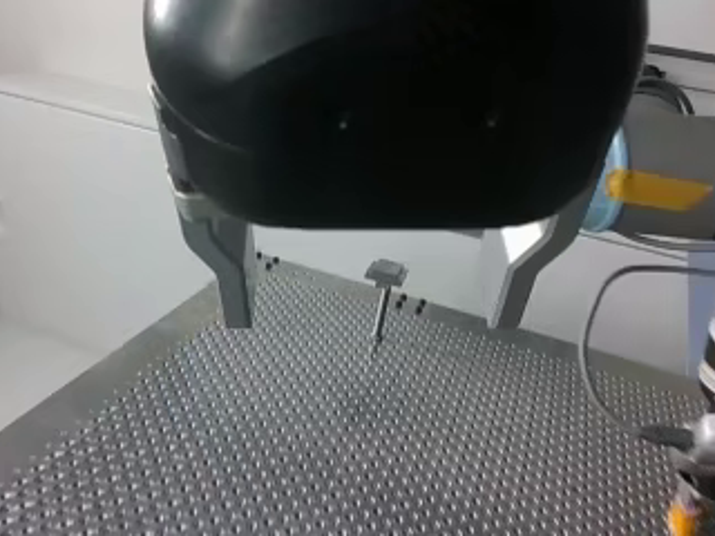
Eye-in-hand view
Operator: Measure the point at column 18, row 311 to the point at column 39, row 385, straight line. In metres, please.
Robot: 0.32 m
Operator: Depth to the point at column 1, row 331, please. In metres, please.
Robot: 2.02 m
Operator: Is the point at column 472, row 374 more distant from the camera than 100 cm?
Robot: no
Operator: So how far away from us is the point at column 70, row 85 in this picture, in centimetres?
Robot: 186 cm
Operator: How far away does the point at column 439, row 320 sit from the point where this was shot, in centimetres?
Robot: 97 cm
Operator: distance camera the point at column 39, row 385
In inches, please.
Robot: 71 in
